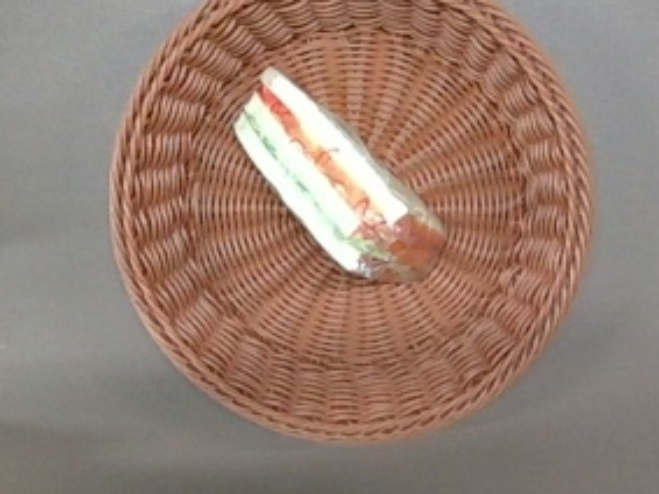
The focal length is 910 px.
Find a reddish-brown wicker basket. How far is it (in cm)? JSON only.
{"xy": [322, 353], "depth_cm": 61.4}
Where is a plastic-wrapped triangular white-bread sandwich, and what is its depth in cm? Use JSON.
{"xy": [373, 224], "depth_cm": 48.1}
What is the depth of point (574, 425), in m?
0.648
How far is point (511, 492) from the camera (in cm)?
65.9
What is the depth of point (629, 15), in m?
0.579
